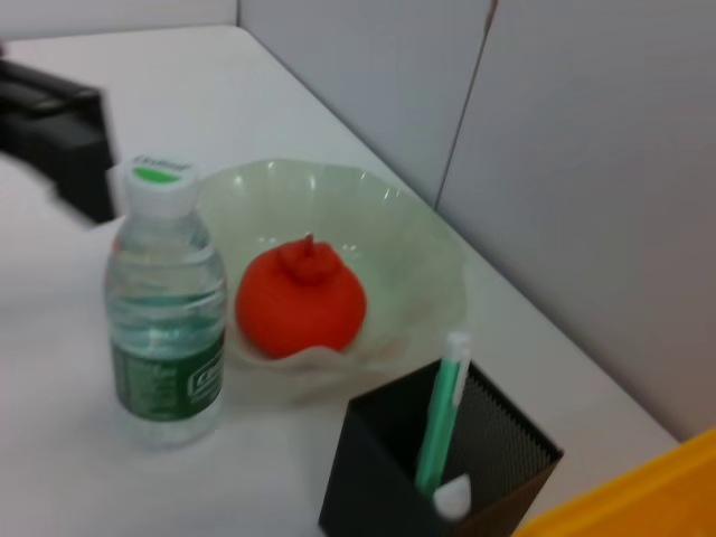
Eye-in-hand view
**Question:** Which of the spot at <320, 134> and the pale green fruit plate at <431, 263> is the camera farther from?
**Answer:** the spot at <320, 134>

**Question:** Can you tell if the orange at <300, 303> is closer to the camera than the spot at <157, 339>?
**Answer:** nope

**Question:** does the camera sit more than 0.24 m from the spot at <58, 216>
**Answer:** yep

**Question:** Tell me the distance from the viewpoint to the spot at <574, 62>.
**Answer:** about 46.4 cm

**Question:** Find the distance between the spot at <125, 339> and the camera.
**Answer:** about 33.6 cm

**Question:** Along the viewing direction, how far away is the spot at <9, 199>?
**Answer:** about 53.5 cm

